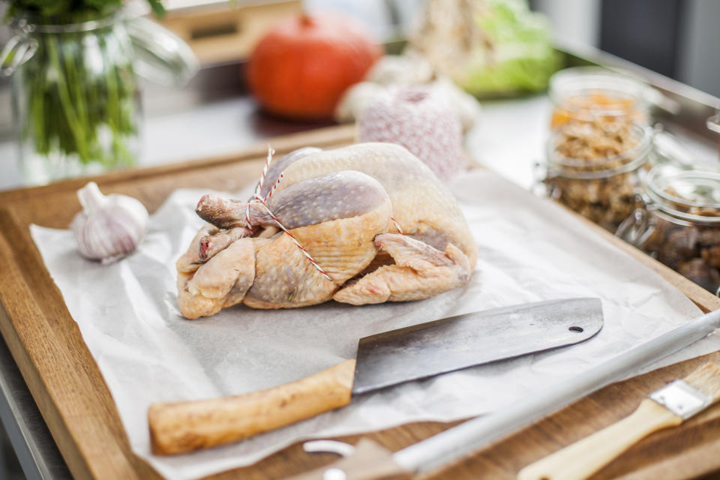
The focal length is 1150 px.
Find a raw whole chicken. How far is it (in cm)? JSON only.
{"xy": [331, 235], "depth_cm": 88.6}
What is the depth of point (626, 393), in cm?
82.5
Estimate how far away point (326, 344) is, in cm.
87.9
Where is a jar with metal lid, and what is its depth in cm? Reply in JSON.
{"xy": [598, 169], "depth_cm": 105.3}
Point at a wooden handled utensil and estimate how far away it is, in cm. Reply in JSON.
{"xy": [376, 370], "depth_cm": 83.5}
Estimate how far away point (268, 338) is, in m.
0.885
